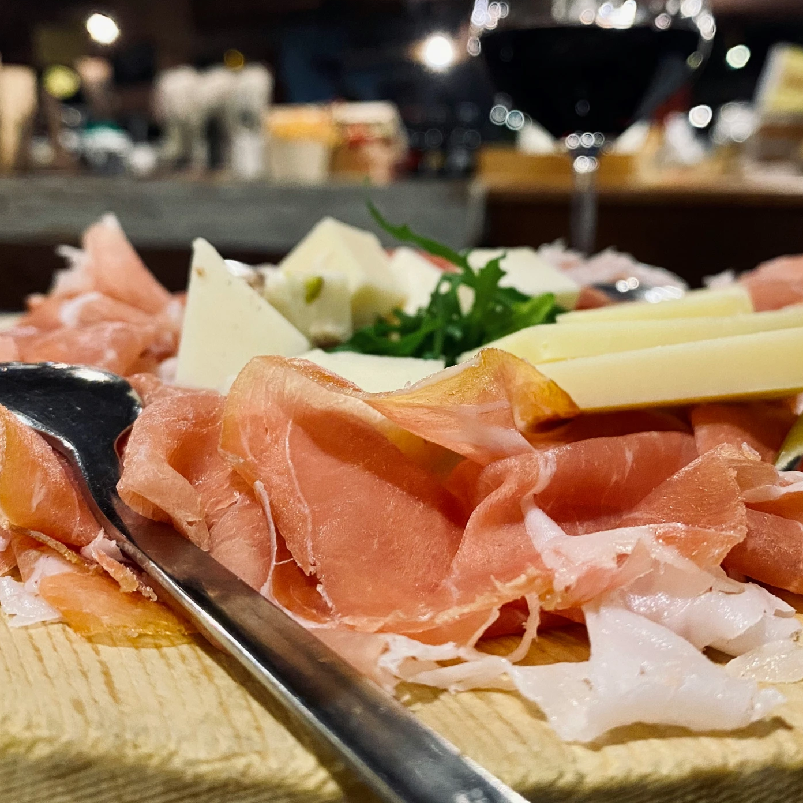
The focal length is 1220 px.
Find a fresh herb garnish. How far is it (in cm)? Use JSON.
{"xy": [449, 312], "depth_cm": 24.8}
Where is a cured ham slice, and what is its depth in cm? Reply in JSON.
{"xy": [509, 539], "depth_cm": 18.1}
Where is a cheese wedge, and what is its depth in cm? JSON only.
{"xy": [642, 333], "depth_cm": 21.8}
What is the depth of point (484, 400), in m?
0.192
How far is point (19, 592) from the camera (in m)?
0.179
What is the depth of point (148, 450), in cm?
18.9
